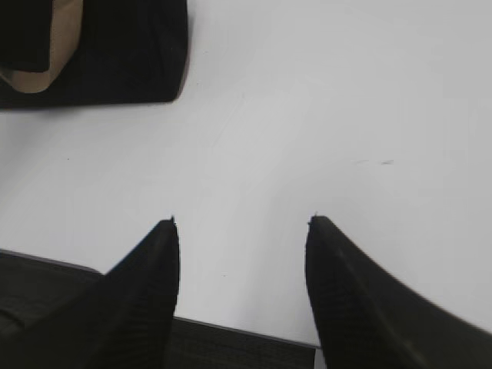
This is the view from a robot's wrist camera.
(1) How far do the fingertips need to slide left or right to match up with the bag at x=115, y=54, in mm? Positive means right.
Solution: -114
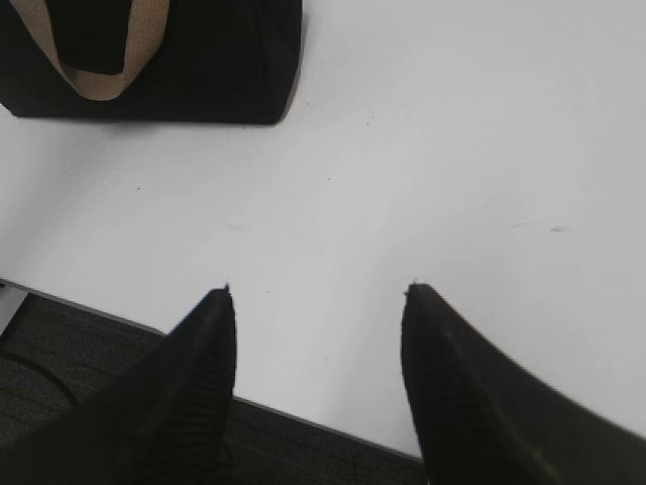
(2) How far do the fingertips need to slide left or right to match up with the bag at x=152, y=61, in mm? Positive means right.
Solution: -118
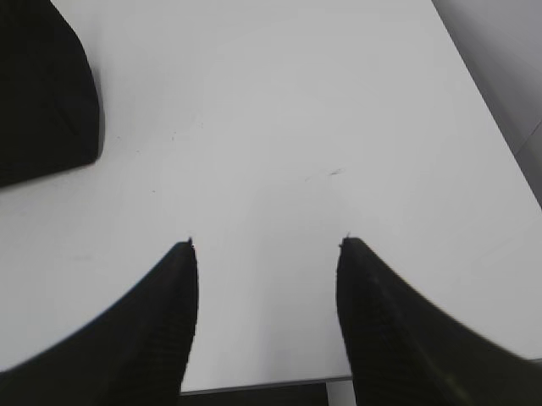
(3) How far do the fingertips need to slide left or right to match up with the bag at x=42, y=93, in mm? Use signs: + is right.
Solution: -173
